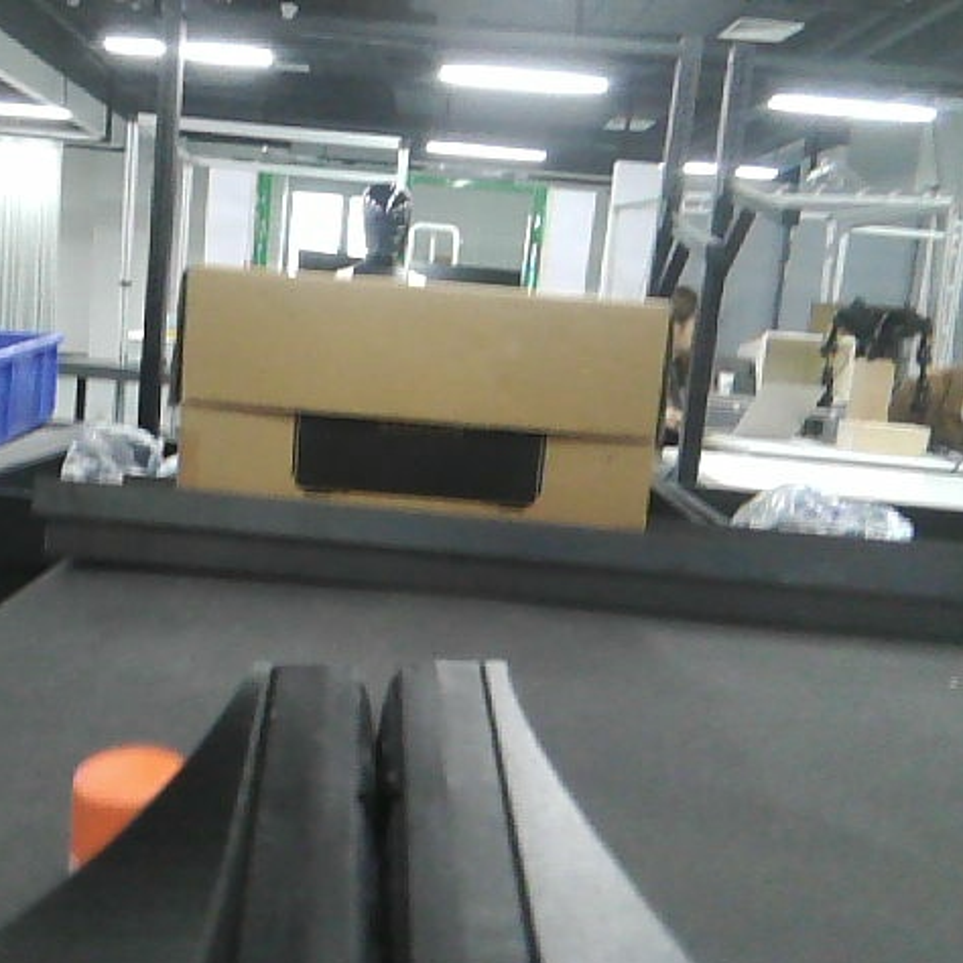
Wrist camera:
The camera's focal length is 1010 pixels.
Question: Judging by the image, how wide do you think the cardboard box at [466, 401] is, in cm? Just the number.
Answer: 20.6

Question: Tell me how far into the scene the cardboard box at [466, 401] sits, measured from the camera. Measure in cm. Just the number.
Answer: 95.3

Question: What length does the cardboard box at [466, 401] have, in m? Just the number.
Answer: 0.459

